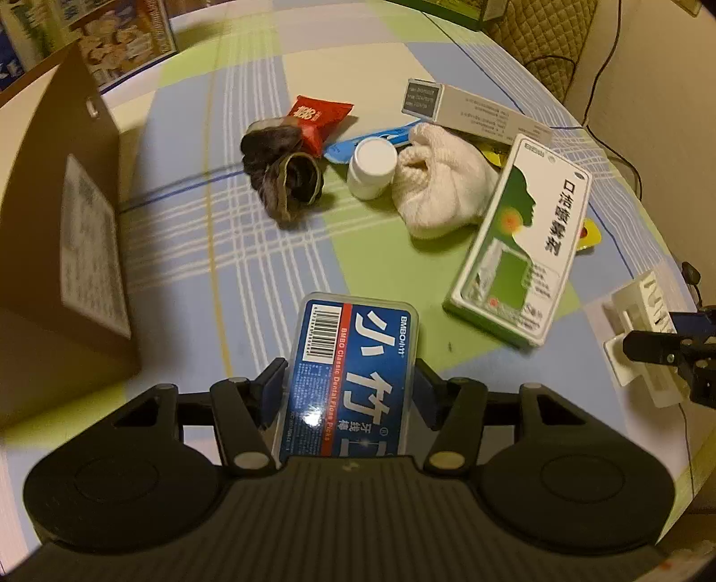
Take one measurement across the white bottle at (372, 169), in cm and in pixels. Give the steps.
Real span ≈ 2.6 cm
Opposite edges: (348, 164), (394, 174)
Span in the image = sqrt((394 - 348)^2 + (174 - 164)^2) = 47 px
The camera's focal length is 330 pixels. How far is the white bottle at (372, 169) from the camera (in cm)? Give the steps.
Depth = focal length * real span / span in the image = 330 * 2.6 / 47 = 18.3 cm
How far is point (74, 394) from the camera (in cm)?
14.1
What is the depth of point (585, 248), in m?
0.21
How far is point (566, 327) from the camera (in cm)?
18.3
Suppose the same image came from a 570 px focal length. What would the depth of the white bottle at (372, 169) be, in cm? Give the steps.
Depth = focal length * real span / span in the image = 570 * 2.6 / 47 = 31.5 cm
